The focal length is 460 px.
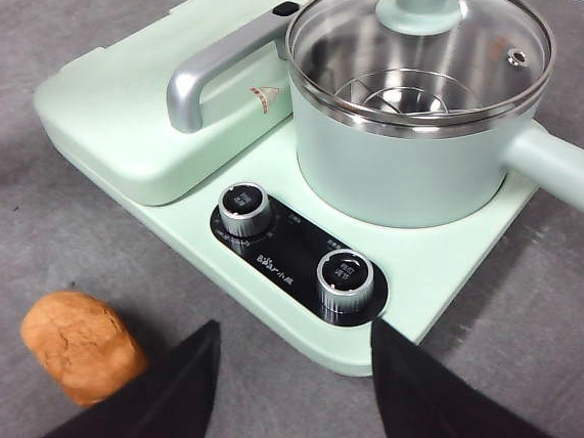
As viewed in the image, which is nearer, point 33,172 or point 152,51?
point 152,51

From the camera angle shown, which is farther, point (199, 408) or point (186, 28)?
point (186, 28)

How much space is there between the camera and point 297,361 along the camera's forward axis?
31.1 cm

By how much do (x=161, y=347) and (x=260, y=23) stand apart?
24.4cm

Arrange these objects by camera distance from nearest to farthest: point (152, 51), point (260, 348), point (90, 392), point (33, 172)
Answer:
point (90, 392) < point (260, 348) < point (152, 51) < point (33, 172)

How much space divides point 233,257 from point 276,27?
6.74 inches

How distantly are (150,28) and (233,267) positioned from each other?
25.9 centimetres

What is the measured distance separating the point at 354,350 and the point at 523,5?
22.8cm

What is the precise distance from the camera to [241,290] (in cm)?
28.8

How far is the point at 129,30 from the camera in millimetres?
605

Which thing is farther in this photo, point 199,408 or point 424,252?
point 424,252

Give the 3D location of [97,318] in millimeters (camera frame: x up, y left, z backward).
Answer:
(-63, 122, -291)

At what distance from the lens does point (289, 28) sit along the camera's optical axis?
11.40 inches

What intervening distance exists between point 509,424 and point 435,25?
24.6 cm

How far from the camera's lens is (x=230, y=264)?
0.298 meters

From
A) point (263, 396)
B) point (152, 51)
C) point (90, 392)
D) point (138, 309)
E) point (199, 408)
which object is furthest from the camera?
point (152, 51)

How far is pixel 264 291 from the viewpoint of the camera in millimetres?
284

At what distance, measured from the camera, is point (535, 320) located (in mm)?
318

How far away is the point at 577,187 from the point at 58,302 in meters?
0.315

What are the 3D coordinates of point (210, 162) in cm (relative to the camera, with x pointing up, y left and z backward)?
(4.2, 6.0, -33.8)

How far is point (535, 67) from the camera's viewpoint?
261mm

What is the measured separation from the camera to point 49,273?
37.1 centimetres

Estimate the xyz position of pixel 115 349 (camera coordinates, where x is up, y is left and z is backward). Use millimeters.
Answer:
(-79, 107, -279)
